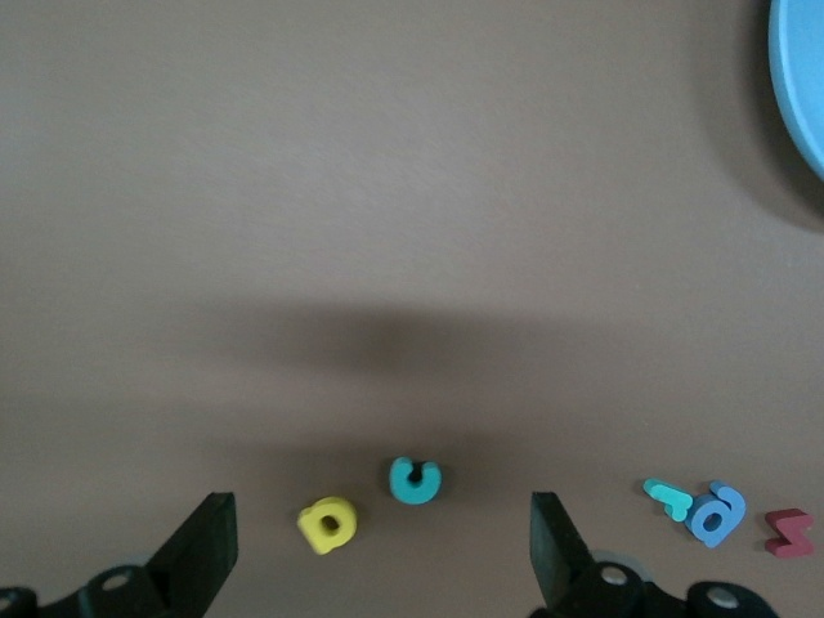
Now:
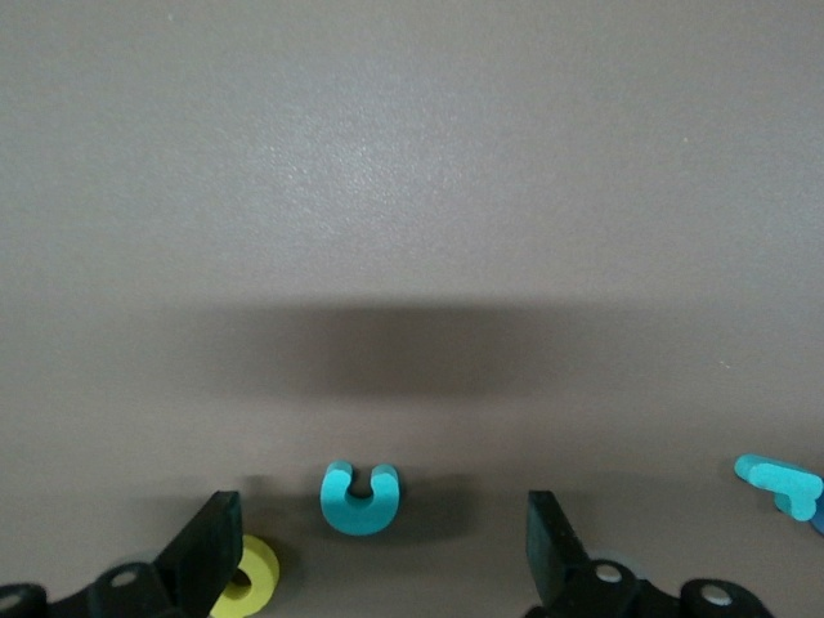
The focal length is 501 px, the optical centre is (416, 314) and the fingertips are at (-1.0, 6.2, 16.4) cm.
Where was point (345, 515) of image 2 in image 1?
[405, 491]
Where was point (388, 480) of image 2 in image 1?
[434, 473]
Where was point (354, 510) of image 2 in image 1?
[411, 488]
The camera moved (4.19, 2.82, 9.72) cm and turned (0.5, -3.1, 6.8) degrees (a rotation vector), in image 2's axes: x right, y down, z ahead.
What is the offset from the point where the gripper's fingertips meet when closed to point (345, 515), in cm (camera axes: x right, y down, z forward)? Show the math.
Match in image 1: (405, 491)
Lens distortion: small
With the camera's turn undone = (405, 491) rotated by (-0.5, 3.1, -6.8) degrees = (453, 495)
Parallax in x = 453 − 345 = 108 px
Pixels from centre = 453 − 416 = 37 px
Depth = (focal length × move right − pixels from centre × move ahead) / parallax = (501 × 4.19 − 37 × 9.72) / 108 = (2099.19 − 359.64) / 108 = 1739.55 / 108 = 16.1 cm
Right of the camera = (x − centre x) × depth / focal length = (345 − 416) × 16.1 / 501 = -2.3 cm
Down from the camera = (y − centre y) × depth / focal length = (515 − 314) × 16.1 / 501 = 6.5 cm
From the fingertips = (right, down, depth) − fingertips = (-2.3, 6.5, 16.1) − (-1.0, 6.2, 16.4) = (-1.3, 0.3, -0.3) cm
Would closing now pinch that exact spot? yes
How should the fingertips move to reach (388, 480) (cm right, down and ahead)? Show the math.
Match in image 1: (434, 473)
Lens distortion: small
With the camera's turn undone = (434, 473) rotated by (-0.5, 3.1, -6.8) degrees = (480, 474)
Parallax in x = 480 − 388 = 92 px
Pixels from centre = 480 − 416 = 64 px
Depth = (focal length × move right − pixels from centre × move ahead) / parallax = (501 × 4.19 − 64 × 9.72) / 92 = (2099.19 − 622.08) / 92 = 1477.11 / 92 = 16.1 cm
Right of the camera = (x − centre x) × depth / focal length = (388 − 416) × 16.1 / 501 = -0.9 cm
Down from the camera = (y − centre y) × depth / focal length = (480 − 314) × 16.1 / 501 = 5.3 cm
From the fingertips = (right, down, depth) − fingertips = (-0.9, 5.3, 16.1) − (-1.0, 6.2, 16.4) = (0.1, -0.9, -0.3) cm
Would closing now pinch that exact spot? yes
